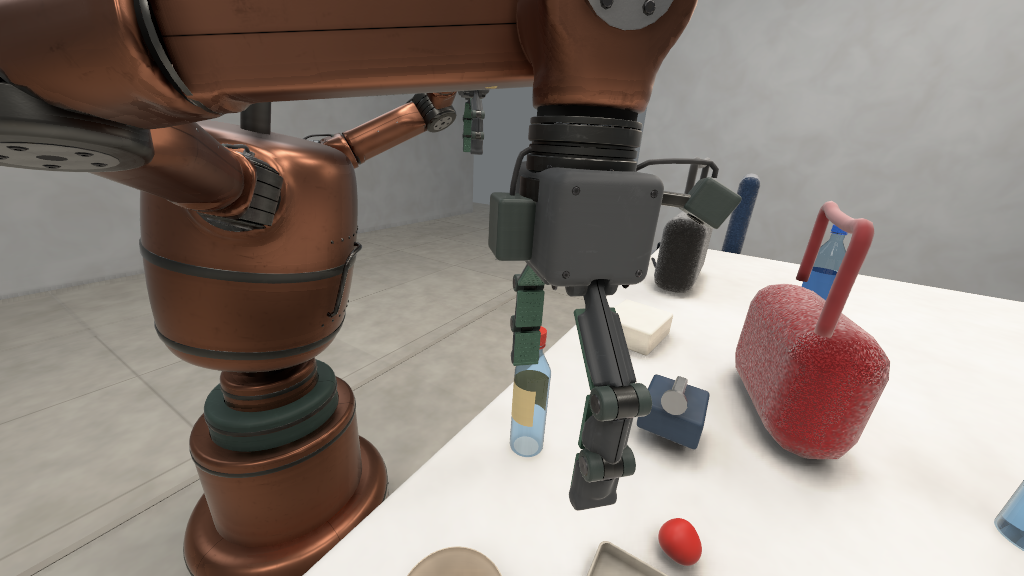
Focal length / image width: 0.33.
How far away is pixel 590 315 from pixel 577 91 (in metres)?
0.111

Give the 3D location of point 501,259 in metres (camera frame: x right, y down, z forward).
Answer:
(-0.006, -0.016, 0.214)

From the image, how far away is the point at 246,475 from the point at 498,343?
5.223 ft

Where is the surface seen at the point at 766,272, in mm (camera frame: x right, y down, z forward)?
(1061, -65, 1549)

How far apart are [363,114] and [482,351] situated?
3651mm

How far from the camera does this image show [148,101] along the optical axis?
214mm

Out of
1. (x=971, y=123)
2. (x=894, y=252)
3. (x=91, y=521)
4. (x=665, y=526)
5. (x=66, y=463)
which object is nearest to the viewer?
(x=665, y=526)

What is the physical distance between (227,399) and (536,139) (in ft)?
3.394

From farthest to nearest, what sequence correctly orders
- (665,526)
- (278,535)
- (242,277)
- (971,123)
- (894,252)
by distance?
(894,252) > (971,123) > (278,535) > (242,277) > (665,526)

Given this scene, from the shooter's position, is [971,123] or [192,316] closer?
[192,316]

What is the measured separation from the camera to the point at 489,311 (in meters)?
2.776

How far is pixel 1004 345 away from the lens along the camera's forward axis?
3.343 feet

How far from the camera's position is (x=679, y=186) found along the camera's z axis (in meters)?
4.125

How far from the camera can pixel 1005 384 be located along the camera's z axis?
0.829 metres

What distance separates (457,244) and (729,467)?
4.184 metres

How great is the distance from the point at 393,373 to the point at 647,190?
1994 mm

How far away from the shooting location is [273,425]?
868 mm

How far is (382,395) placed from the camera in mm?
1809

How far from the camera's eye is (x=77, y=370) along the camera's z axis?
6.070ft

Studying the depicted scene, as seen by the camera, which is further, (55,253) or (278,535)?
(55,253)

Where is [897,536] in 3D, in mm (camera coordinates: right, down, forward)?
(488, 314, 470)

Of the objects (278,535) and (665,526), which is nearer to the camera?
(665,526)

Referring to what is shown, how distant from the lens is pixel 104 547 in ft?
3.585
